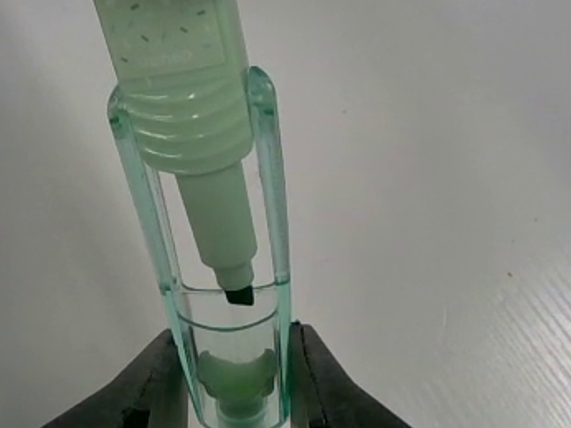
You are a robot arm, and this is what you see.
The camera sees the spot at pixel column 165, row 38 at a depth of 9.5 centimeters.
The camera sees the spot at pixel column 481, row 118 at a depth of 30.2 centimeters.
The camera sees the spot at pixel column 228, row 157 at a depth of 10.3 centimeters.
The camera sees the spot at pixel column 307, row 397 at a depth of 10.0 centimeters.
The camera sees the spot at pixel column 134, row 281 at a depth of 30.1 centimeters.
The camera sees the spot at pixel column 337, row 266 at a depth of 29.2 centimeters.
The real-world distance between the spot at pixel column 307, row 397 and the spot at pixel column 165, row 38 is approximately 5.8 centimeters.
